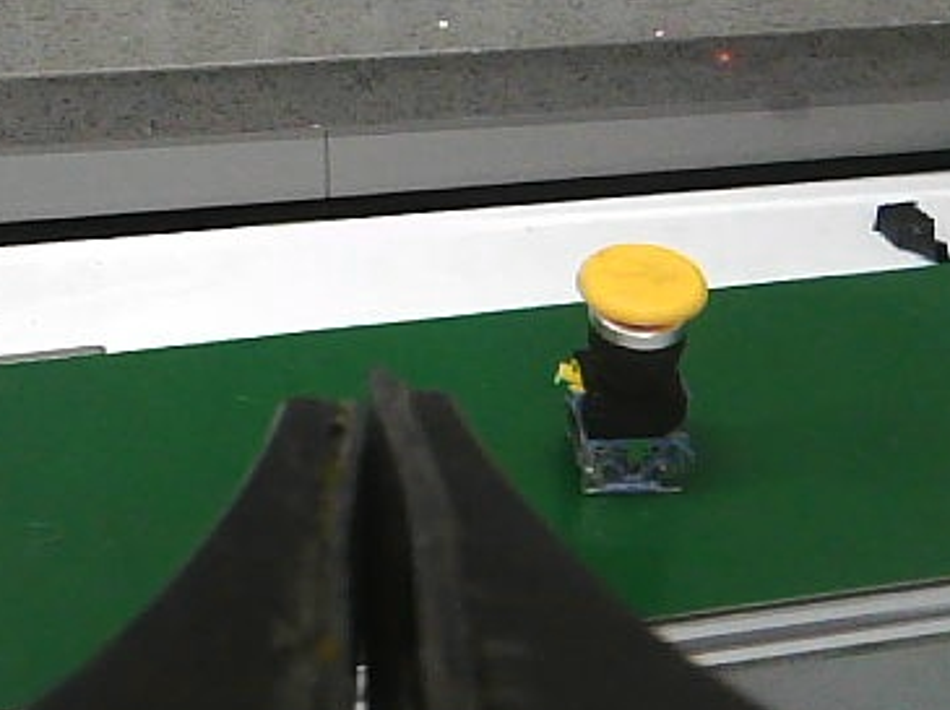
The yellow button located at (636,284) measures 0.037 metres across.
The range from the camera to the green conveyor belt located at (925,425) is 0.430 metres.
